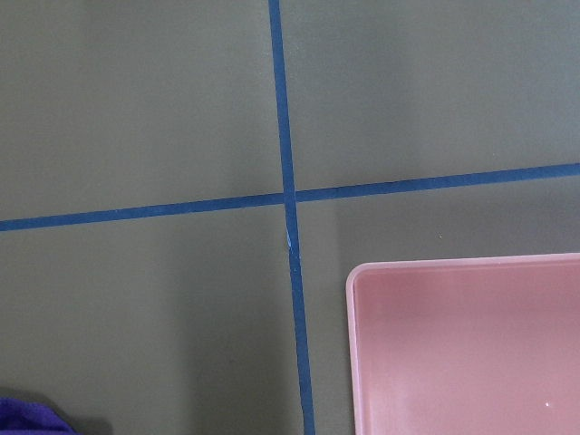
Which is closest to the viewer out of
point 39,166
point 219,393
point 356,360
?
point 356,360

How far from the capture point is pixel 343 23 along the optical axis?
38.3 cm

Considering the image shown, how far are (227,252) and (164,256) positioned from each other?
58 mm

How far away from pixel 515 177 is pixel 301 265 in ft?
0.65

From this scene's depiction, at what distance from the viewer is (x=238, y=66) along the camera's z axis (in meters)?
0.39

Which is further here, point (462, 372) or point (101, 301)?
point (101, 301)

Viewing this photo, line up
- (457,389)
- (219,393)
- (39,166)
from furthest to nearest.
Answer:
(39,166), (219,393), (457,389)

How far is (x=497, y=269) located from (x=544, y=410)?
116 millimetres

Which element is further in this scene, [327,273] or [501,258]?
[327,273]

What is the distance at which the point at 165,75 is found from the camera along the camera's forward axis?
1.295ft

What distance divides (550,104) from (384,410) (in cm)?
29.7

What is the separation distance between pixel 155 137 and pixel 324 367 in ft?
0.84

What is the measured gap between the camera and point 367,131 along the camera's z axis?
1.223ft

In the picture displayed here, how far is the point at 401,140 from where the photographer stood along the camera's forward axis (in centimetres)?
36.9

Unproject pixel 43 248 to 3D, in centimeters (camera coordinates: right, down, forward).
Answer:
(-23.2, 3.1, 39.2)

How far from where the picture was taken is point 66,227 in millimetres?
391

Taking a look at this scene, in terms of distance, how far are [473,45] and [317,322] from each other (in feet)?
0.92

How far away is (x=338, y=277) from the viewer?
0.36 metres

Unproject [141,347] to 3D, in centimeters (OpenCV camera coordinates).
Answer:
(-13.4, 11.8, 37.5)

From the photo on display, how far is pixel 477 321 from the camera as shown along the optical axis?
1.135ft

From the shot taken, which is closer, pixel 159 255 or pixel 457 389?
pixel 457 389

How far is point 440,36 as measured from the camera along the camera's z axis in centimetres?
37.4

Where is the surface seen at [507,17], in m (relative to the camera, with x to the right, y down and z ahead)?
(0.191, -0.176, 0.370)
